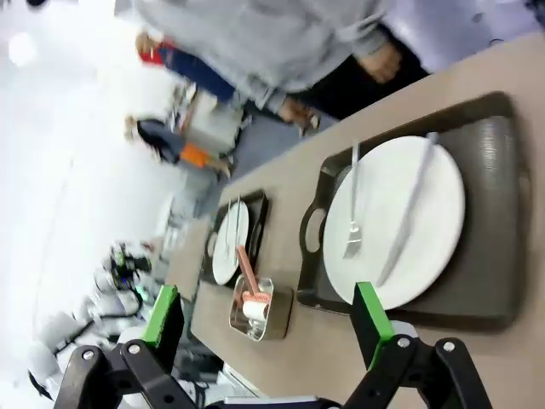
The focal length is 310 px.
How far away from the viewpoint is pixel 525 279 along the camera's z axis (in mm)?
239

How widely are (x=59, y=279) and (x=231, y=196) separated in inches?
182.30

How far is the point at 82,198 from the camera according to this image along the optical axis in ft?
14.893

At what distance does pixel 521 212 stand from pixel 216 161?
4.408 meters

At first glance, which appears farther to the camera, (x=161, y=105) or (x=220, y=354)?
(x=161, y=105)

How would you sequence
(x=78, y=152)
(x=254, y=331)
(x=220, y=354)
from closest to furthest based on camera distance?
(x=254, y=331), (x=220, y=354), (x=78, y=152)

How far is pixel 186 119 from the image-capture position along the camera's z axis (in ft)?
13.706

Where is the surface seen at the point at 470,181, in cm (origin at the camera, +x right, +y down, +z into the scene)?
(24.9, -3.5, 33.5)

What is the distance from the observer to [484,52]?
34.8 centimetres

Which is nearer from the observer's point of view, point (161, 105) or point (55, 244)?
point (55, 244)

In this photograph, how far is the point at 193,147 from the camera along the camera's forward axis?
4.337m

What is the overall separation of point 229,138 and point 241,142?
0.625 ft

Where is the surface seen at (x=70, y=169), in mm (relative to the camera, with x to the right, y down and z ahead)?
(-3450, -680, 4446)

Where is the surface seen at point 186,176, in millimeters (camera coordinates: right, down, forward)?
(-1621, -617, 5579)

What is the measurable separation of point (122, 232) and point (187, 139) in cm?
199.0

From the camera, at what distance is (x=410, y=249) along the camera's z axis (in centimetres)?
37.4

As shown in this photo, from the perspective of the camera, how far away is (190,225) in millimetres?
2327

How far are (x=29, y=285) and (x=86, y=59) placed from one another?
13.152 feet

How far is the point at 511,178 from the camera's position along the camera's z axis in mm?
283

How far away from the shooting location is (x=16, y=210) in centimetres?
384.4

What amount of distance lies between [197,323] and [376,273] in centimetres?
84.2

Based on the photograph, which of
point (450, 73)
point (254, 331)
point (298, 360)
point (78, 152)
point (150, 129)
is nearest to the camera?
point (450, 73)
